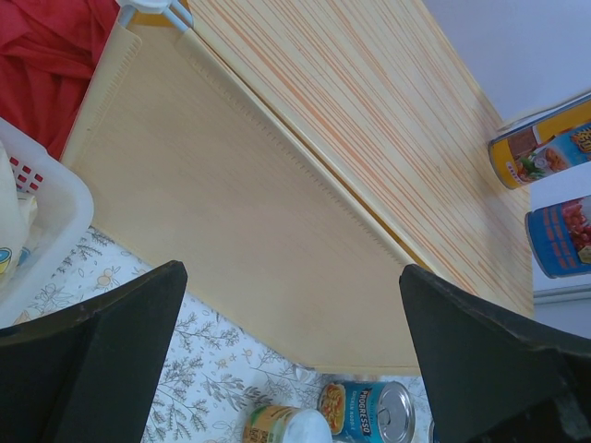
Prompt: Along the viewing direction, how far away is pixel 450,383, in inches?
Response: Approx. 3.9 inches.

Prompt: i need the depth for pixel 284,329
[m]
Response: Approx. 0.427 meters.

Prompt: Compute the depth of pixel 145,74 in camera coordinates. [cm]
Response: Approx. 20.0 centimeters.

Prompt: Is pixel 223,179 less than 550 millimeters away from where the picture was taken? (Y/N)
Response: Y.

